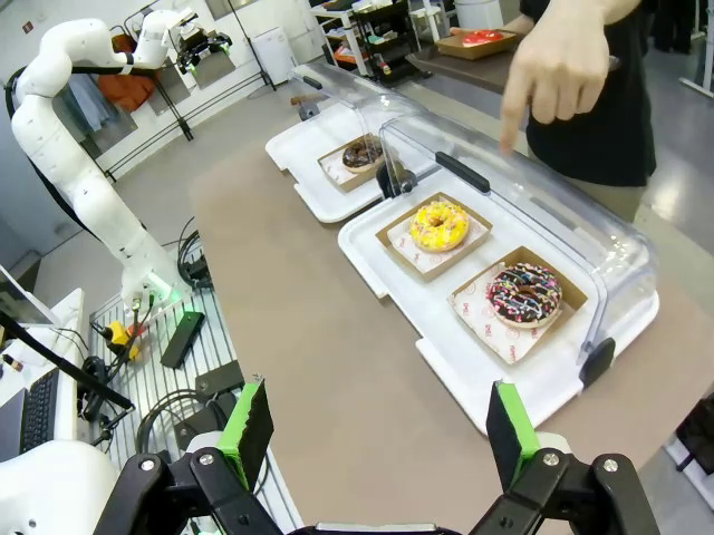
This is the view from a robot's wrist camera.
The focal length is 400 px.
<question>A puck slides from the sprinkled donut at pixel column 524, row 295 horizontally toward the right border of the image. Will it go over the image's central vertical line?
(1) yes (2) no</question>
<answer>(2) no</answer>
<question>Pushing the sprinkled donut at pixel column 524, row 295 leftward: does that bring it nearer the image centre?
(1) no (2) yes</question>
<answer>(2) yes</answer>
